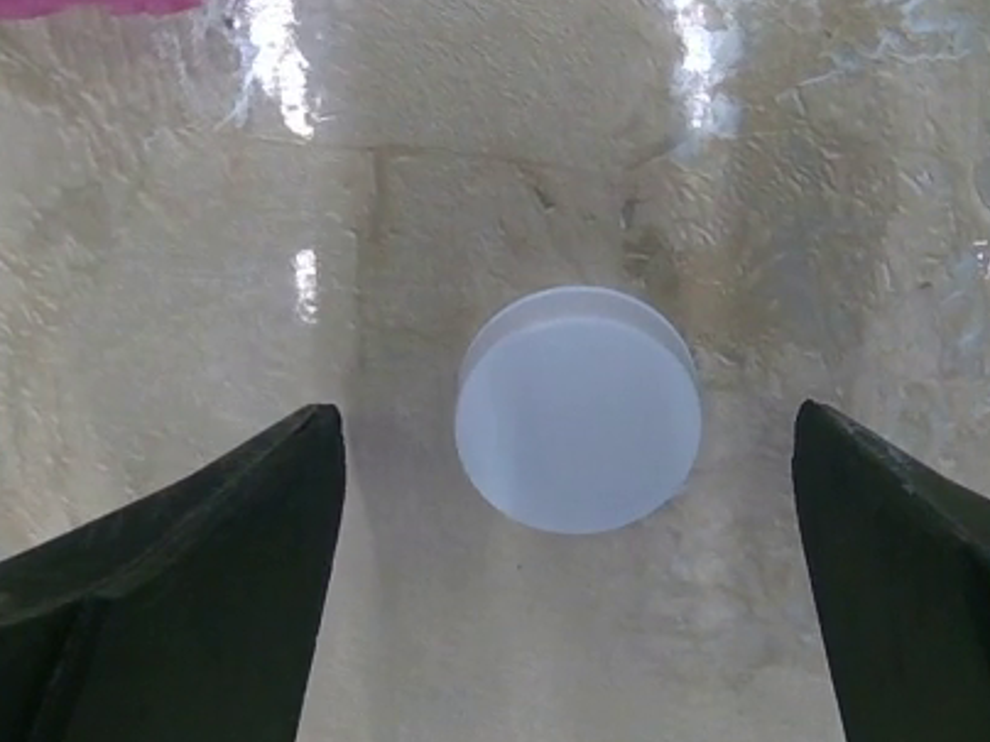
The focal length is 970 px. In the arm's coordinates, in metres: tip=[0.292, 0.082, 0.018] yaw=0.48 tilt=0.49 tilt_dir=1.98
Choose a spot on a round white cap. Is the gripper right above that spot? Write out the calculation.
Round white cap: at (577, 407)
Where the gripper would land: (566, 424)
Offset right in the image ≈ 0.002 m
Offset up in the image ≈ 0.004 m
Image right, in the arm's axes = (cos(yaw), sin(yaw)) = (cos(0.48), sin(0.48)) = (0.887, 0.462)
Image up, in the arm's axes = (-sin(yaw), cos(yaw)) = (-0.462, 0.887)
Move = offset right × image right + offset up × image up = 0.002 × (0.887, 0.462) + 0.004 × (-0.462, 0.887) = (0.000, 0.004) m
Goal = tip + move = (0.292, 0.082) + (0.000, 0.004) = (0.292, 0.086) m
Distance to move = √(0.000² + 0.004²) = 0.004 m
Lined up (within 0.02 m)? 0.004 < 0.02, so yes
